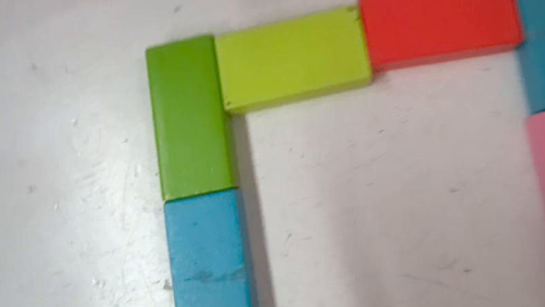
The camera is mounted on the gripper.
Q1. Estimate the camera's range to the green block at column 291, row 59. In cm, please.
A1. ~18.0 centimeters

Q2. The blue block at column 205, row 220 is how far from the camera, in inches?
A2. ~6.9 inches

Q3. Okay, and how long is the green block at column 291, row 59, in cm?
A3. ~5.8 centimeters

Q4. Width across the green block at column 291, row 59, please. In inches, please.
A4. ~1.1 inches

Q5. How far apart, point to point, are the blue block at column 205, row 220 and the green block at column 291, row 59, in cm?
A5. ~6.6 centimeters

